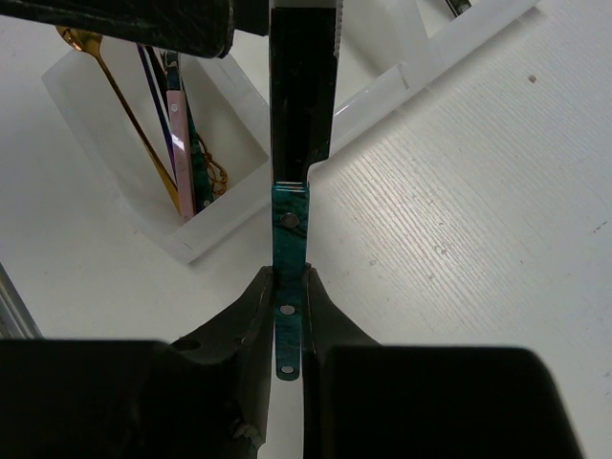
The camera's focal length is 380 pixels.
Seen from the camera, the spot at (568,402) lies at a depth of 27.0 cm.
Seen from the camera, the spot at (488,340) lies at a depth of 28.4 cm.
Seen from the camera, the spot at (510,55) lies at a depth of 30.5 cm.
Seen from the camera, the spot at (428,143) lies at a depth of 30.9 cm.
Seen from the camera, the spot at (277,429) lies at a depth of 30.5 cm.
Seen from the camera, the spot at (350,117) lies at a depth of 28.3 cm.
